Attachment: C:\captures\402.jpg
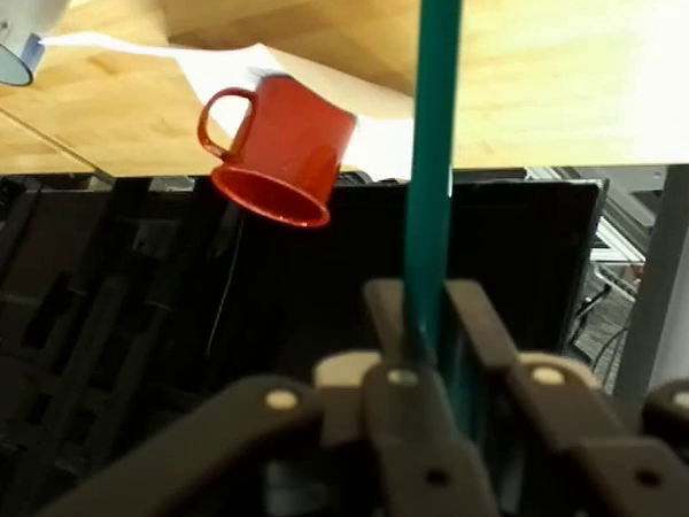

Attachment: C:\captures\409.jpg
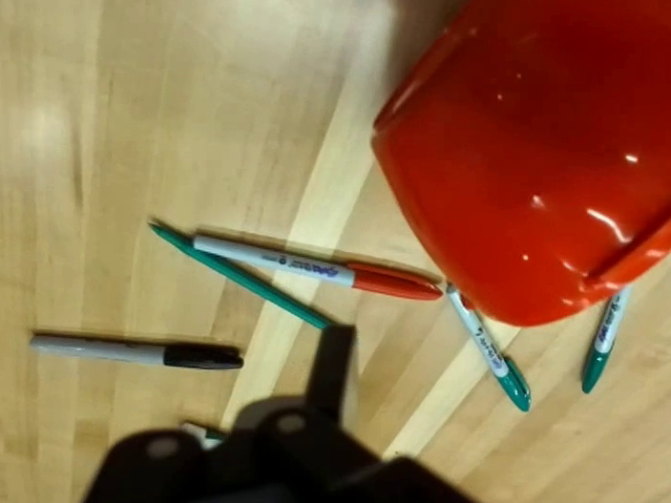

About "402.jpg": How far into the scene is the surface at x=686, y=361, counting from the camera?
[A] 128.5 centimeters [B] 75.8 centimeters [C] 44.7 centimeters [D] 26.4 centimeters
[A]
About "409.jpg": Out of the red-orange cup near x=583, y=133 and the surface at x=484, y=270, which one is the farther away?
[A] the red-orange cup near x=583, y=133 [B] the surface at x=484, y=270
[B]
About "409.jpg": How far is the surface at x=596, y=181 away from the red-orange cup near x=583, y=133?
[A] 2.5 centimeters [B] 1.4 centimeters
[B]
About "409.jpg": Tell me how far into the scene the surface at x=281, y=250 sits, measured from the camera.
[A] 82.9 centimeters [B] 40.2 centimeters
[B]
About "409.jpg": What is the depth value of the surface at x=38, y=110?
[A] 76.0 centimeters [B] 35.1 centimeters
[B]
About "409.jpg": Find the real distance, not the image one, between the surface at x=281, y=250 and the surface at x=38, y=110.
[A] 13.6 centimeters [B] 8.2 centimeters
[A]
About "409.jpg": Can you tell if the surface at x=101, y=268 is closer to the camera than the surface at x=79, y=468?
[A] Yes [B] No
[A]
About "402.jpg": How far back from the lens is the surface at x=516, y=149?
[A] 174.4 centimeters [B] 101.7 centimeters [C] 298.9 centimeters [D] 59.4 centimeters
[D]
